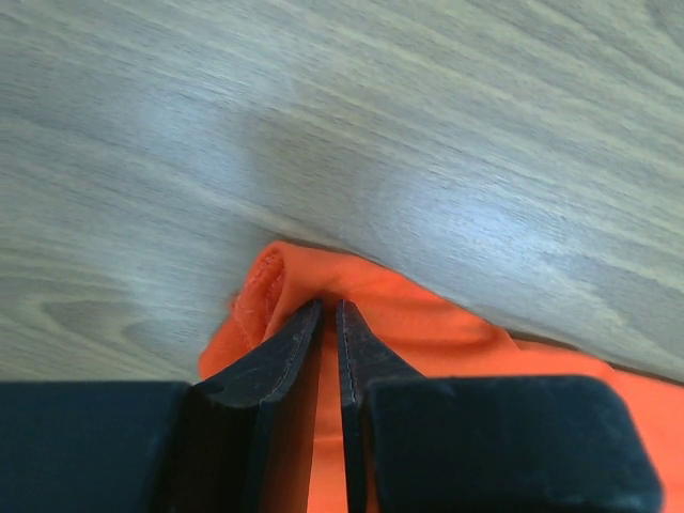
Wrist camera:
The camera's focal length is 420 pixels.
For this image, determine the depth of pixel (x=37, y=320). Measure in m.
0.145

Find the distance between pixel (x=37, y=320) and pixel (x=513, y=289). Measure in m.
0.175

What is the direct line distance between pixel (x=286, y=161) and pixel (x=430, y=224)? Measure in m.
0.056

